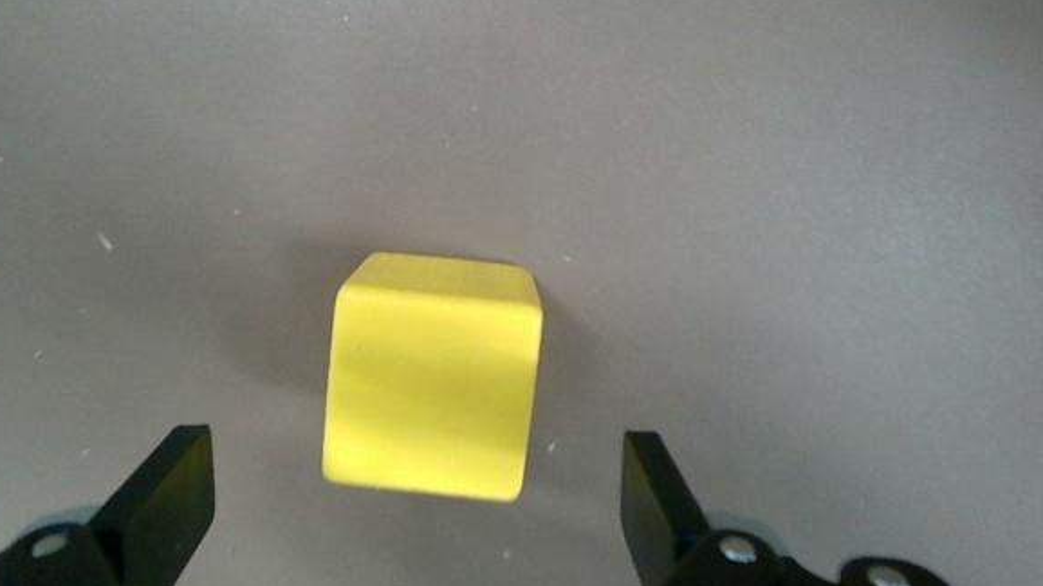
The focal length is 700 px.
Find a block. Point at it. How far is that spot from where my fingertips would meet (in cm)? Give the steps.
Where the fingertips would meet: at (424, 447), depth ≈ 16.4 cm
Block: at (430, 377), depth ≈ 16.0 cm
Forward = object depth - fingertip depth = 16.0 - 16.4 = -0.4 cm
Right of the fingertips ≈ 0.2 cm
Down from the fingertips ≈ -1.7 cm
Straight-line distance = √(forward² + right² + down²) = √((-0.4)² + 0.2² + (-1.7)²) = 1.8 cm
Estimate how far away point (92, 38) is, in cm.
20.5
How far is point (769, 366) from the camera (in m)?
0.210
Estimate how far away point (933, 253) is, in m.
0.206
